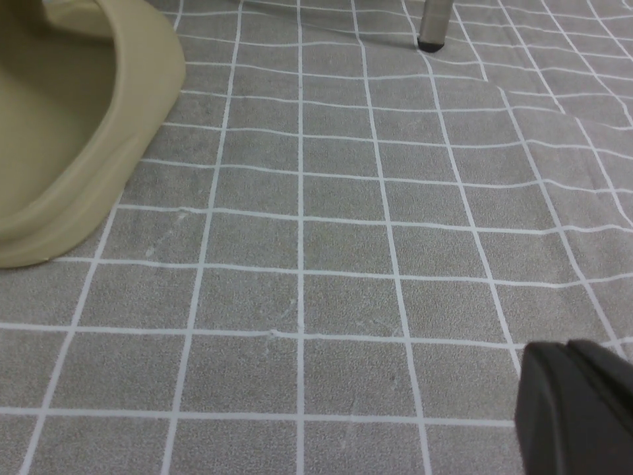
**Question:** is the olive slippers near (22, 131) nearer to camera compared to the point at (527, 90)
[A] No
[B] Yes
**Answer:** B

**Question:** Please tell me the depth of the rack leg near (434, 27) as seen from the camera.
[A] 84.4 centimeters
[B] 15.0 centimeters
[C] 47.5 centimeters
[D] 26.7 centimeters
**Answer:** C

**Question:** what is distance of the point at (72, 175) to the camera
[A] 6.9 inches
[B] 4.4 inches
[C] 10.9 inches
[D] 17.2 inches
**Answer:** C

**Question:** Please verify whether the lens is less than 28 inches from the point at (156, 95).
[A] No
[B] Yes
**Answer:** B

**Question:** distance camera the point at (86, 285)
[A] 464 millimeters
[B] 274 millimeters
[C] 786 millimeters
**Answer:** B

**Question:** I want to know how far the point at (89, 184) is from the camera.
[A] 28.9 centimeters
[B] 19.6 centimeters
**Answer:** A

